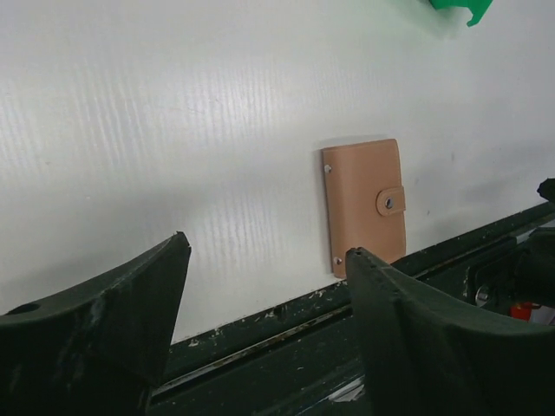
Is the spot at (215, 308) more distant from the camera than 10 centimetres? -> Yes
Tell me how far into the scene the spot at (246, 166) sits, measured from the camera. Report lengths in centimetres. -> 23.6
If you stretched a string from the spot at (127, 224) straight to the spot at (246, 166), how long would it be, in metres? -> 0.085
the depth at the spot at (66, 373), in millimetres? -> 68
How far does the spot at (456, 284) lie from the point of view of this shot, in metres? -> 0.379
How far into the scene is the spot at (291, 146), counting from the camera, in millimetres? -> 253
